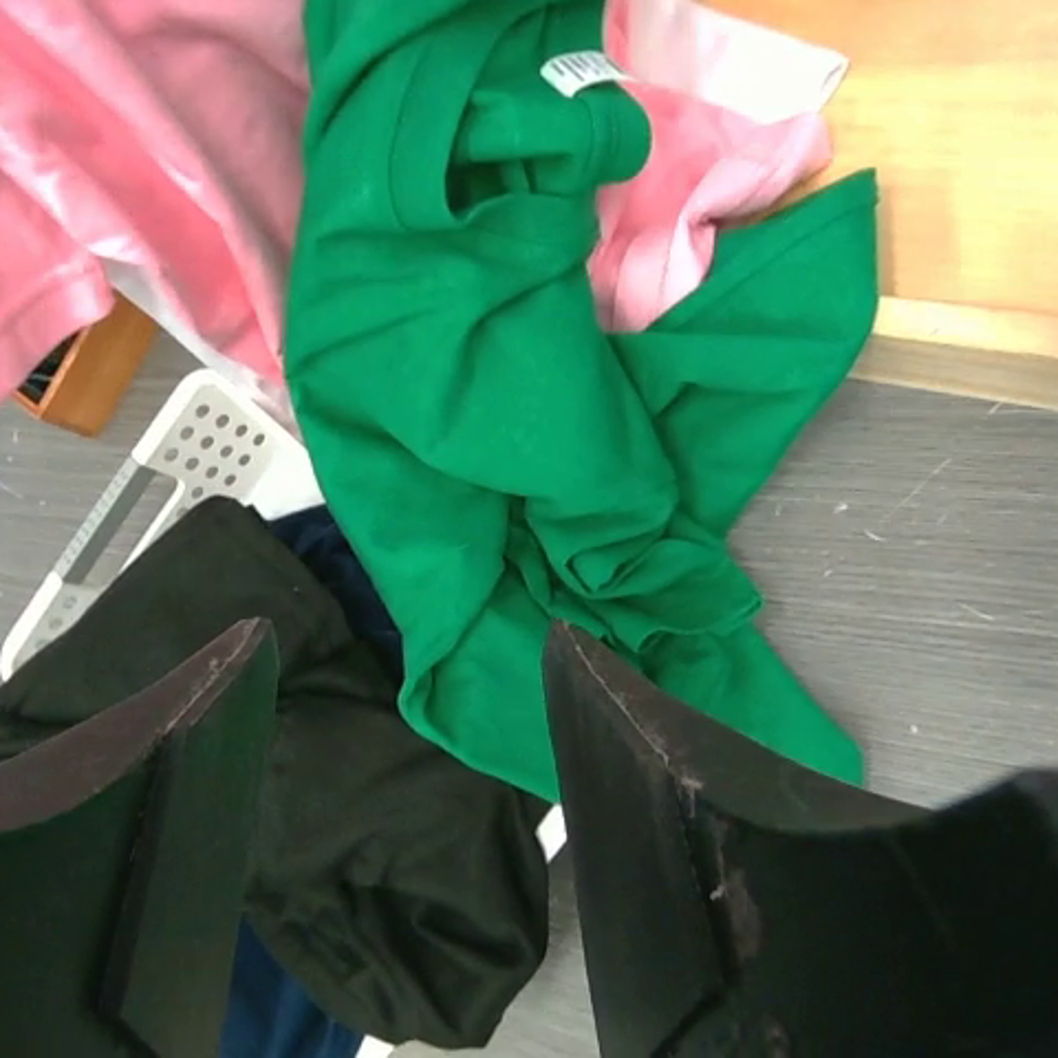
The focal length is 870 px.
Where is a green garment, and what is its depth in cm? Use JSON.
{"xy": [527, 468], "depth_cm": 34.6}
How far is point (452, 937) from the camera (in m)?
0.32
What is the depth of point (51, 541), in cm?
60.1
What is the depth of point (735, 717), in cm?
34.7
